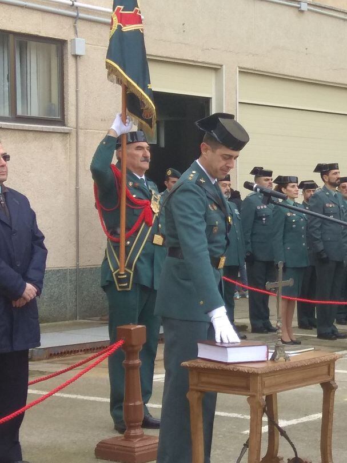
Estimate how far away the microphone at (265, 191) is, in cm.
497.7
